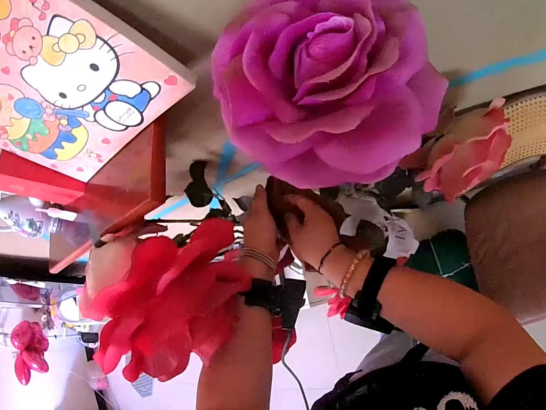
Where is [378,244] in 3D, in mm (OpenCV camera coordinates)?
(191, 70, 514)

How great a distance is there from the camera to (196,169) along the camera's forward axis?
588mm

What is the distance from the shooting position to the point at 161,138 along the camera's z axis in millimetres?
346

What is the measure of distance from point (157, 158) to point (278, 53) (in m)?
0.202

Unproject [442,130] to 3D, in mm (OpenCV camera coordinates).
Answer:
(261, -120, 402)

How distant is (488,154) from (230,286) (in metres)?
0.357

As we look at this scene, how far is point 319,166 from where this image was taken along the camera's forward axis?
0.248 meters

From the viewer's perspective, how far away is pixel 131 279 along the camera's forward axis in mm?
212

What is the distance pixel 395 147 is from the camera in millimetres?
214

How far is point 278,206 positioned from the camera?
450 millimetres

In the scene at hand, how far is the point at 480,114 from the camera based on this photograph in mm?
356

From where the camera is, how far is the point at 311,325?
1376 mm

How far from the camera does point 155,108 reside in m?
0.329

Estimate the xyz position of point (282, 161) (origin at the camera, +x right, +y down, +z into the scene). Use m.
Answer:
(0.007, -0.035, 0.245)

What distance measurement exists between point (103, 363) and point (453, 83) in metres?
0.623

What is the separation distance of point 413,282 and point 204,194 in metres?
0.410
